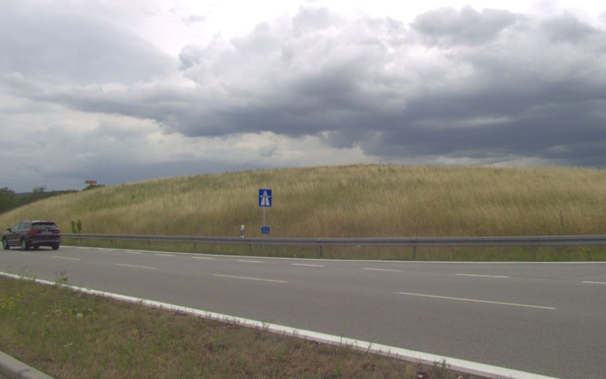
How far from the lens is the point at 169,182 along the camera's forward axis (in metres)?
63.9

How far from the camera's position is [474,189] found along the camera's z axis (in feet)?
109

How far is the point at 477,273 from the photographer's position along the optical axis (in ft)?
42.0

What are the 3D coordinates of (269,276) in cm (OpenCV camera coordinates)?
(-89, 228, 1324)

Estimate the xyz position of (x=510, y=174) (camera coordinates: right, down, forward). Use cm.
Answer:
(1655, -119, 3940)

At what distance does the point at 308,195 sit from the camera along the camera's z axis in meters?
38.0

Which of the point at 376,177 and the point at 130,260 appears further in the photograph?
the point at 376,177

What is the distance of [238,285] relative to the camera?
1123 cm

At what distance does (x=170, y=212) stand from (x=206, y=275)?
26016 mm

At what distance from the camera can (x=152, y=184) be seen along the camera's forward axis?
66524 millimetres

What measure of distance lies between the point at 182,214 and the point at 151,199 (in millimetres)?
14002

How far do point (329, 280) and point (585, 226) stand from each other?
1339 cm

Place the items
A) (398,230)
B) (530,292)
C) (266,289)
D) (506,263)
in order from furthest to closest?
(398,230) > (506,263) > (266,289) > (530,292)

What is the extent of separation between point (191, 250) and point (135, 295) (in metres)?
15.3

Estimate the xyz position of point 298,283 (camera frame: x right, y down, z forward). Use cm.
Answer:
(-11, 212, 1143)

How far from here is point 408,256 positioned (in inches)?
796

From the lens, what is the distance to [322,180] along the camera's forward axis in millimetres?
47015

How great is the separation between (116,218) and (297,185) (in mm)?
15423

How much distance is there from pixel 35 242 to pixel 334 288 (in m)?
20.9

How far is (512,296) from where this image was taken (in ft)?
28.4

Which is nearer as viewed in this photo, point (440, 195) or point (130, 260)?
point (130, 260)

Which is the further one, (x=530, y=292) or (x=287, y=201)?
(x=287, y=201)

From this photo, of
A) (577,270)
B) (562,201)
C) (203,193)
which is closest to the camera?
(577,270)
